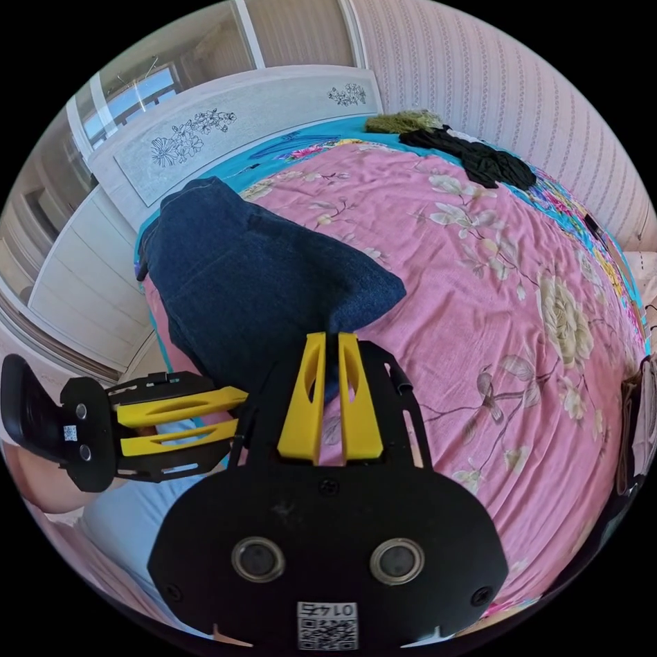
the point at x=332, y=231 vs the point at x=366, y=166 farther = the point at x=366, y=166
viewer distance to the point at x=347, y=226 = 28.7 centimeters
true distance the point at x=347, y=226 to the point at x=366, y=166 = 28.9 centimeters
farther object (the point at x=464, y=196 | the point at x=267, y=192) = the point at x=267, y=192
estimated depth of the point at x=303, y=193 = 37.5 centimeters
the point at x=475, y=217 depth estimate = 28.4 centimeters
range the point at x=303, y=193 to the point at x=475, y=217 = 37.0 centimeters
